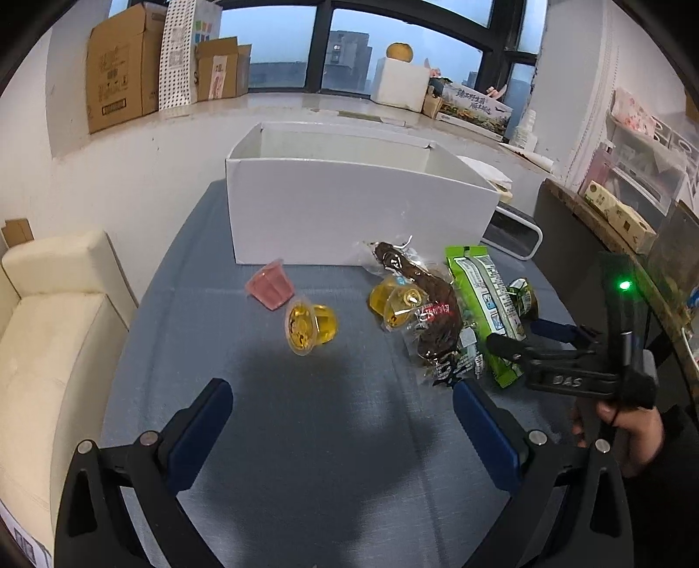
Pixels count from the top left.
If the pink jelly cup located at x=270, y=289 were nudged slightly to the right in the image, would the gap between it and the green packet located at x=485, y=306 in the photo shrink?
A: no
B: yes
B

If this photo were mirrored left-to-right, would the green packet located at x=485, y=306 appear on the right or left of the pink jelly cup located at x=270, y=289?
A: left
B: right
A

